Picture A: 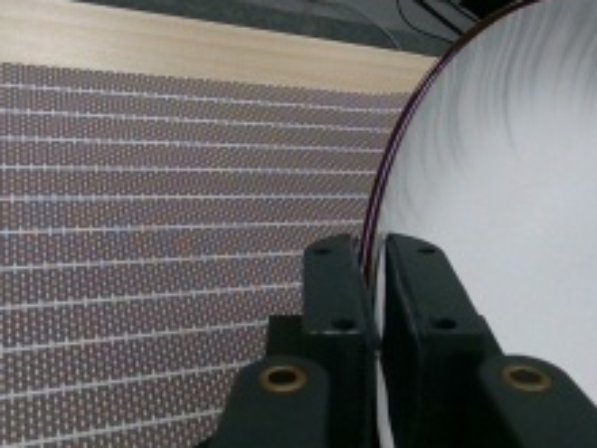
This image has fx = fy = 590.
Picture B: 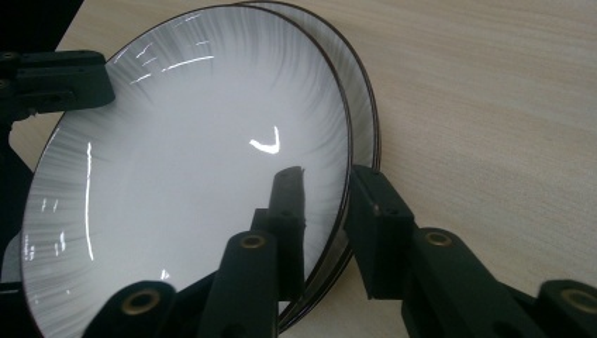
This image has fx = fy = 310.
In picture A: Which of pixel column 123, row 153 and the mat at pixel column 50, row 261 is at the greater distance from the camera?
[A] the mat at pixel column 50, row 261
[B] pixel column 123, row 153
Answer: [B]
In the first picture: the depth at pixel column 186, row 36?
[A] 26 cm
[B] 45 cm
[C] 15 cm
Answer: [A]
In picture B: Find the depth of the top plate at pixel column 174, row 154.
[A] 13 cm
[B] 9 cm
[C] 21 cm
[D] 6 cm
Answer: [C]
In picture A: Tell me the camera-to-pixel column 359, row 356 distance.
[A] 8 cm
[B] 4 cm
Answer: [A]
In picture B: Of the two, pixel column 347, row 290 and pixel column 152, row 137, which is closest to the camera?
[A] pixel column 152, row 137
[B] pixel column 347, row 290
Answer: [B]
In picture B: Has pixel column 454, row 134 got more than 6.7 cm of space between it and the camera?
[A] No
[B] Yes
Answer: [B]
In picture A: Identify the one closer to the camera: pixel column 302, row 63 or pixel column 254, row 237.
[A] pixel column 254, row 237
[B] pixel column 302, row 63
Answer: [A]
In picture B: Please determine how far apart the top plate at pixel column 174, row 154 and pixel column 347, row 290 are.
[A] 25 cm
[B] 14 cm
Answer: [B]
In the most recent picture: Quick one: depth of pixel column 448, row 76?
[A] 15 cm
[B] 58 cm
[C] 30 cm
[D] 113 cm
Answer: [A]
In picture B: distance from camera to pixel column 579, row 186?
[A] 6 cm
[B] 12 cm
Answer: [B]
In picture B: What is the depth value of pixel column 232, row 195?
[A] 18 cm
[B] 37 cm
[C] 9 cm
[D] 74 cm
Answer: [A]
